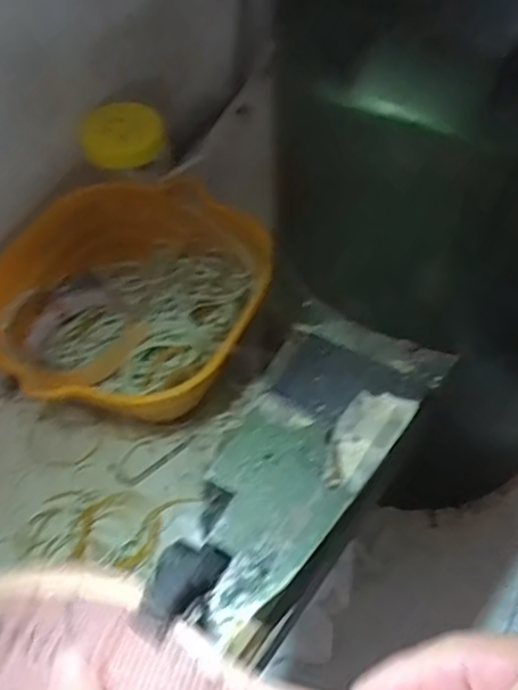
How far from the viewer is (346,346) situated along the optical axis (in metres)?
0.37

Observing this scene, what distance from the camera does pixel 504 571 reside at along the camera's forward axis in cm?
46.7

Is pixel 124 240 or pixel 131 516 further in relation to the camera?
pixel 124 240

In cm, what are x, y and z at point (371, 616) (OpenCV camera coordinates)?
(7.5, 18.0, 44.8)

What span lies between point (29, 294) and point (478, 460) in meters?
0.38

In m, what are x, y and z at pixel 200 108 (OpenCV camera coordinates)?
(-0.060, -0.251, 0.745)

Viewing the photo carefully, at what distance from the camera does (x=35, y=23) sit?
1.786ft

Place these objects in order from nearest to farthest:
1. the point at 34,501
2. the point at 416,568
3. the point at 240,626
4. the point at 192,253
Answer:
the point at 240,626, the point at 416,568, the point at 34,501, the point at 192,253

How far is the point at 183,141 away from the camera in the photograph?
753 mm

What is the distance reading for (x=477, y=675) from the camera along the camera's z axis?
0.820 feet

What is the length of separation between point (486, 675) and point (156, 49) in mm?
595

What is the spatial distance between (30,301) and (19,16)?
0.21 m

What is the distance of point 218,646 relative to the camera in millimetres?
273

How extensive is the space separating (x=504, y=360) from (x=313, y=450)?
0.746 ft

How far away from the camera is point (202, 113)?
74.9cm

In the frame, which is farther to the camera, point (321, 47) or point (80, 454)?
point (80, 454)

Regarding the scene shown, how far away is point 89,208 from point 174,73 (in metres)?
0.18

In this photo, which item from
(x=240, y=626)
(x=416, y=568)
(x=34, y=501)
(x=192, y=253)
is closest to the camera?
(x=240, y=626)

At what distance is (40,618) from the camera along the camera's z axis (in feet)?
0.96

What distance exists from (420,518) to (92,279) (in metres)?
0.33

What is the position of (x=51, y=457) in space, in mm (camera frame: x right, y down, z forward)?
(-157, 86, 538)

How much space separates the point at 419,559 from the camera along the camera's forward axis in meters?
0.47
